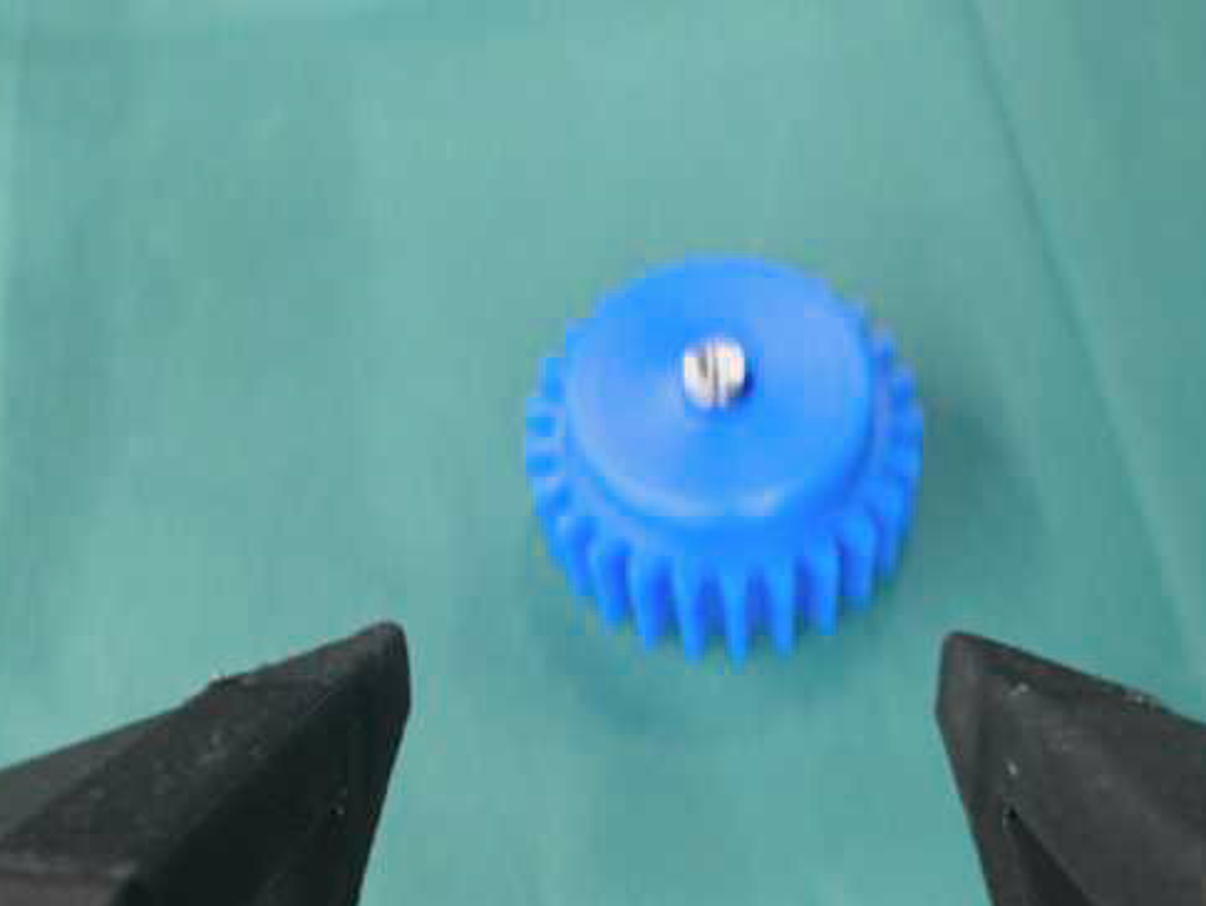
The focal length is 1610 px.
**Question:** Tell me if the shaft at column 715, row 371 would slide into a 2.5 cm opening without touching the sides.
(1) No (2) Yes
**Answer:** 2

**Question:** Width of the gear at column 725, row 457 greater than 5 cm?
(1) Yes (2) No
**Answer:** 1

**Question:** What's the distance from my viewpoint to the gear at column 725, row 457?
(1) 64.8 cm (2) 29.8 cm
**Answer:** 2

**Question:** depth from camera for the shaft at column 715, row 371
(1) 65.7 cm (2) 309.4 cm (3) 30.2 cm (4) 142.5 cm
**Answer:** 3

